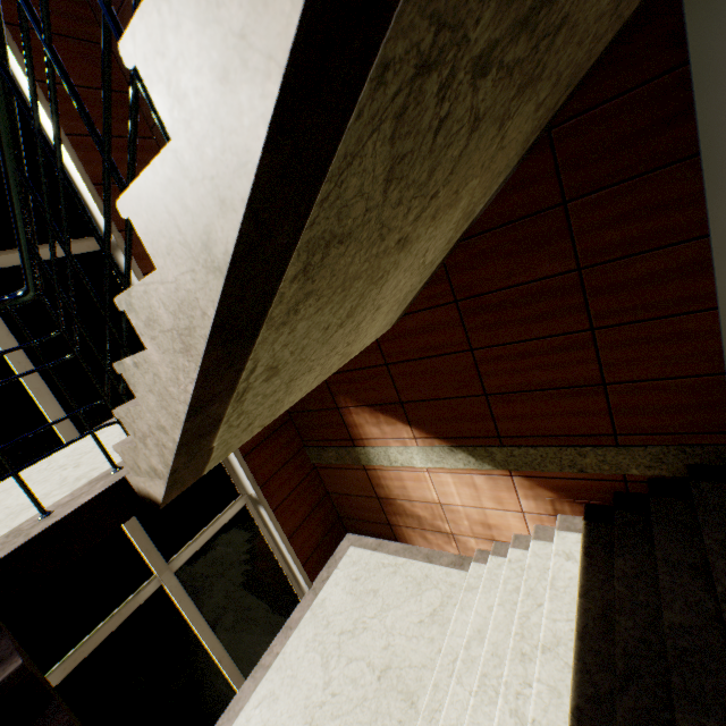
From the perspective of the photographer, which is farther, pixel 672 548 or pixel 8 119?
pixel 672 548

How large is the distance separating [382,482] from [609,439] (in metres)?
2.83

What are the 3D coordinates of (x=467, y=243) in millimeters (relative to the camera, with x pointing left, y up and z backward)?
(-898, 1024, -3107)

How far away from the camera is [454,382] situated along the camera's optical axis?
377cm

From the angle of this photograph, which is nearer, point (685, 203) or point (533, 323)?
point (685, 203)

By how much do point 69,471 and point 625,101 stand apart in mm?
4206

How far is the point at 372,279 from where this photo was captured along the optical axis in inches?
69.7

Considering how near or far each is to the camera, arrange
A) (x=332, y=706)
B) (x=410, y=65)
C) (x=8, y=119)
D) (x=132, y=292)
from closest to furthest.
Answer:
(x=410, y=65)
(x=132, y=292)
(x=8, y=119)
(x=332, y=706)

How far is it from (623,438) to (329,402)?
323cm

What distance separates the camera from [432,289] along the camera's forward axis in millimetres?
3453

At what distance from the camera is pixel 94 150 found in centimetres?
390

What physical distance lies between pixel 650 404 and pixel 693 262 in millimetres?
1127

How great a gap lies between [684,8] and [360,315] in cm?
243

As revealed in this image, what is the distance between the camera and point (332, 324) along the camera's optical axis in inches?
71.1

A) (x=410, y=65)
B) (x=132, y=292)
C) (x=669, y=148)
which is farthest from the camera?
(x=669, y=148)

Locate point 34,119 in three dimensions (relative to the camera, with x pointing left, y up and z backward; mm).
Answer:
(962, 713, -1063)

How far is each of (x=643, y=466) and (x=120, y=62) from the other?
22.6 ft

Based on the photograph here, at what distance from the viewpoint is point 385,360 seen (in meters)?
4.11

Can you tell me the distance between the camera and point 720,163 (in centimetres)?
215

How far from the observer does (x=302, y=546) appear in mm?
5309

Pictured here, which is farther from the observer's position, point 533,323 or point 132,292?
point 533,323

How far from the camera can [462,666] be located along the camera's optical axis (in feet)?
10.9

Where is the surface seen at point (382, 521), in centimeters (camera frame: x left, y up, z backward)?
(-30, -237, -544)
